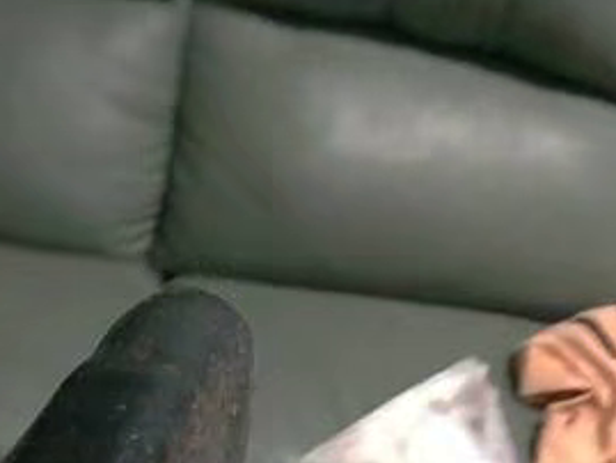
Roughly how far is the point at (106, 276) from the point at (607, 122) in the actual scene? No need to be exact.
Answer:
52 cm
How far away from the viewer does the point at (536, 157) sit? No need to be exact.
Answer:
91 cm
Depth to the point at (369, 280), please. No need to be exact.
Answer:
89 cm
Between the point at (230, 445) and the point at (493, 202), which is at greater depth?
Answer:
The point at (493, 202)
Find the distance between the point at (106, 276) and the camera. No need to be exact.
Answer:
86 cm
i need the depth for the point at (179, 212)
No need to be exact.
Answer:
89 cm
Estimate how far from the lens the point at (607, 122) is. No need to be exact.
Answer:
95 cm
